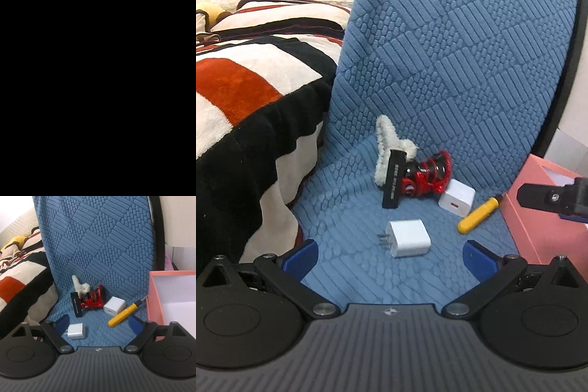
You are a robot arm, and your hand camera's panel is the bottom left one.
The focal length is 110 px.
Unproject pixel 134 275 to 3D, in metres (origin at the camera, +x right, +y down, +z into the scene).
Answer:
(0.106, -0.052, 0.308)

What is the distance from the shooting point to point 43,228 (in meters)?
0.298

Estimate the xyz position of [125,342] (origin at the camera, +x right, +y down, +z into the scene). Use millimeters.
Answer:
(70, 122, 256)

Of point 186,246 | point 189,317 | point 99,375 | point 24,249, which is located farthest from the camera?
point 24,249

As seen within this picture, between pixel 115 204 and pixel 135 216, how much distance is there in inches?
2.41

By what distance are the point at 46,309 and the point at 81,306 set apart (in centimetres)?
14.8

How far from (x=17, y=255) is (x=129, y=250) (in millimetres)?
969

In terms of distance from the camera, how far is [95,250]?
306 millimetres

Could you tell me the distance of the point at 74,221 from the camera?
271mm

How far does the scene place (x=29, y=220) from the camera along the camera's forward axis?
96.2 cm

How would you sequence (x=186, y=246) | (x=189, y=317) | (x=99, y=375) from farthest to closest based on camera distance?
1. (x=189, y=317)
2. (x=186, y=246)
3. (x=99, y=375)

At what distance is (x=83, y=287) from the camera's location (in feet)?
1.248

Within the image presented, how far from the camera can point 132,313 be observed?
12.48 inches

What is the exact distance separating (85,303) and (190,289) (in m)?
0.340

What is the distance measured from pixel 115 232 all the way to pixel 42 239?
0.827 feet

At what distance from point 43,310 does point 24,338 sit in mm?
355

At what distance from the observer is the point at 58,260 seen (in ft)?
1.202

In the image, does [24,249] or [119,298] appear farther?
[24,249]

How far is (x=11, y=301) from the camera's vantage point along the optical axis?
25.9 cm

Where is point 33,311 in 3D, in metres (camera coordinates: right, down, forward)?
(-0.219, 0.060, 0.329)

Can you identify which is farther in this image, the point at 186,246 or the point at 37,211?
the point at 37,211

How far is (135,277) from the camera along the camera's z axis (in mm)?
309

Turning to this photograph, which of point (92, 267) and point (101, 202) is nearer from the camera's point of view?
point (101, 202)
